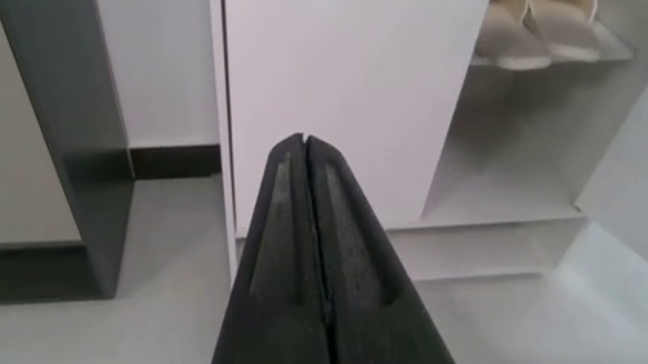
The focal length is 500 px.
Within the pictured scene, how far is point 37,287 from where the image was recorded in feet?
2.320

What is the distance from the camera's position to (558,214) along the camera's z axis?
2.512 ft

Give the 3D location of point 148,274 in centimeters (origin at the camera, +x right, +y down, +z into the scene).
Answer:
(-28.6, 14.9, 79.3)

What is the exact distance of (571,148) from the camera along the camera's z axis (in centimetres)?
79.3

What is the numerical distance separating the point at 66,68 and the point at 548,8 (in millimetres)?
617

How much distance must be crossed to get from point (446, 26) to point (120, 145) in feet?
1.820

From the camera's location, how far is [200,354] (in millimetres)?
710

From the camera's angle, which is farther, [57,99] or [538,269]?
[538,269]

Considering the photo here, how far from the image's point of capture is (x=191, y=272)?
2.629 feet

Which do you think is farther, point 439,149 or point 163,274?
point 163,274

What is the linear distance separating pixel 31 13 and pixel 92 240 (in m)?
0.308

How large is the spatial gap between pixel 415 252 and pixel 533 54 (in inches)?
13.58

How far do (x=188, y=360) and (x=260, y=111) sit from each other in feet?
1.276

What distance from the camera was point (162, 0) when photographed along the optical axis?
72.4cm

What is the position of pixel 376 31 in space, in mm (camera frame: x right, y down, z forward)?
(49, -145, 498)

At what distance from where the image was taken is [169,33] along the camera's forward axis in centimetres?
76.1

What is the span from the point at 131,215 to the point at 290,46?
526 mm

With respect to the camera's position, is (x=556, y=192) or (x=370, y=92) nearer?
(x=370, y=92)

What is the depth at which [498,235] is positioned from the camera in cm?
82.6

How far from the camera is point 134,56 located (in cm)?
77.9

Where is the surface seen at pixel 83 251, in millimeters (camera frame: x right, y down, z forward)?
(-330, 95, 662)
